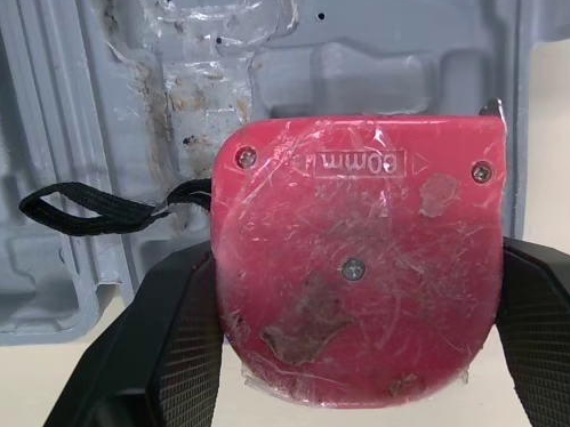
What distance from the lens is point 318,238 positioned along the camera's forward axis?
85mm

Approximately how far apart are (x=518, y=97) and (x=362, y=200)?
66 mm

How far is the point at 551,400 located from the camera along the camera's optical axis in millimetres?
71

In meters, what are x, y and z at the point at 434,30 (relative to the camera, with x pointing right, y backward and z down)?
(0.042, -0.122, -0.051)

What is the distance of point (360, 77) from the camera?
0.399 ft

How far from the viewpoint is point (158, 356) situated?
0.063 meters

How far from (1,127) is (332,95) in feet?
0.321

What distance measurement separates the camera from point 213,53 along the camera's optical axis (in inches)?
5.27

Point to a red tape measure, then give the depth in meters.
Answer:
[355, 265], 0.084 meters

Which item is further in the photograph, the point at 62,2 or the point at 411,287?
the point at 62,2

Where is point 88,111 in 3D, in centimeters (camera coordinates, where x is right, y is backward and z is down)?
(-5.8, -13.5, -3.0)

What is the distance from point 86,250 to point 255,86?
0.239 feet

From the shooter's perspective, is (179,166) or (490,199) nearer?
(490,199)

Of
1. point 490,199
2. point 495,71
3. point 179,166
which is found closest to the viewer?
point 490,199

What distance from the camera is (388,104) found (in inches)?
4.74

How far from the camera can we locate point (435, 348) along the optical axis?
0.083 m

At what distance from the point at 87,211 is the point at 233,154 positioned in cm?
7.0

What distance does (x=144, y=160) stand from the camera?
0.140 meters
